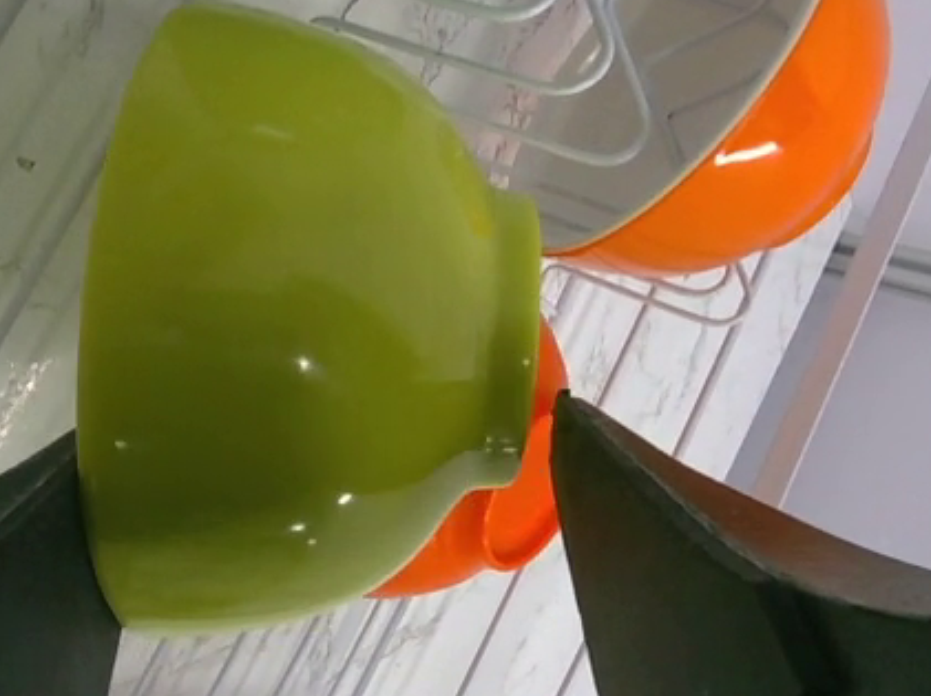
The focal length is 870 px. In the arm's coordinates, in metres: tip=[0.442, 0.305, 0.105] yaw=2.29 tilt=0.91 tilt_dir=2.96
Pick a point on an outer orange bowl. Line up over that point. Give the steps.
Outer orange bowl: pixel (792, 157)
Where the gripper would land: (347, 414)
Offset right in the image ≈ 0.113 m
Offset up in the image ≈ 0.032 m
Image right, in the arm's axes = (cos(yaw), sin(yaw)) = (cos(2.29), sin(2.29)) = (-0.659, 0.752)
Image up, in the arm's axes = (-sin(yaw), cos(yaw)) = (-0.752, -0.659)
Move = offset right × image right + offset up × image up = 0.113 × (-0.659, 0.752) + 0.032 × (-0.752, -0.659) = (-0.099, 0.064) m
New position = tip + move = (0.442, 0.305) + (-0.099, 0.064) = (0.343, 0.369) m
Distance to move = √((-0.099)² + 0.064²) = 0.118 m
Already lined up (within 0.02 m)? 0.118 ≥ 0.02, so no
